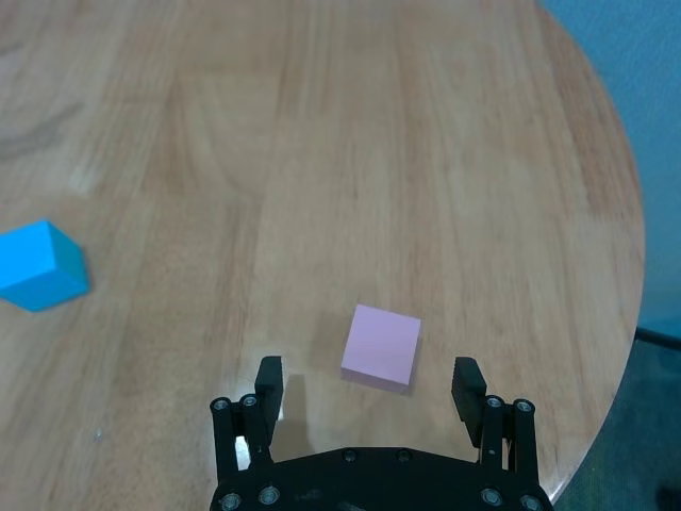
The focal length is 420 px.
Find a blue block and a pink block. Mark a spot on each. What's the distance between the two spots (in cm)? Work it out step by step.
Blue block: at (44, 272), depth ≈ 19.7 cm
Pink block: at (384, 338), depth ≈ 18.5 cm
Difference in the image plane ≈ 16.2 cm
Depth difference = 19.7 − 18.5 = 1.2 cm
Distance = √(difference in the image plane² + depth difference²) = √(16.2² + 1.2²) = 16.2 cm
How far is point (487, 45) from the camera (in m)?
0.314
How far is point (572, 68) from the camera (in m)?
0.303
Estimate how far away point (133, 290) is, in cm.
22.6
